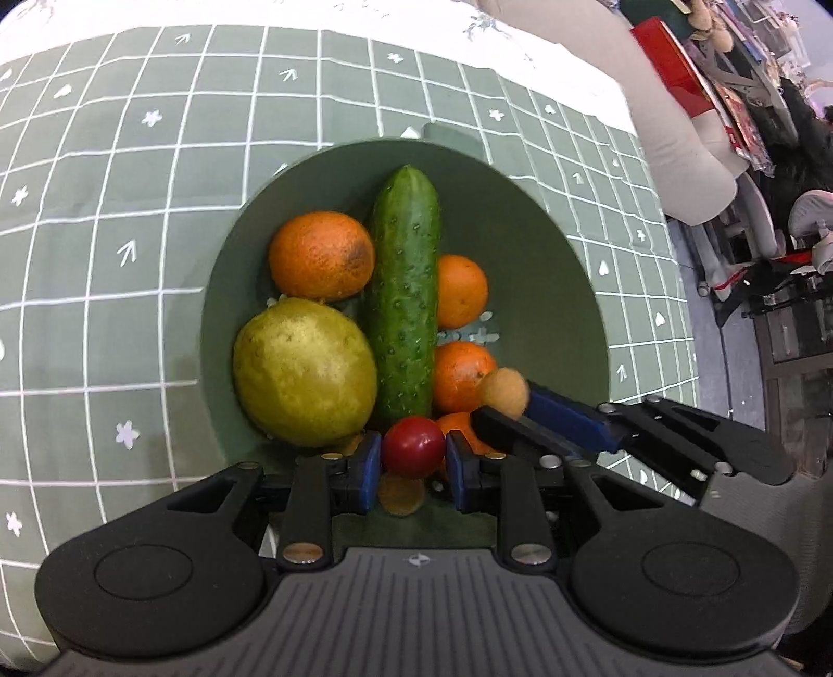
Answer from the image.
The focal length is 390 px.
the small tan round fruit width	0.9 inches
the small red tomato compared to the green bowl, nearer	The small red tomato
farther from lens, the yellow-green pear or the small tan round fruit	The small tan round fruit
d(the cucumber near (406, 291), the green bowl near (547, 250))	3.4 inches
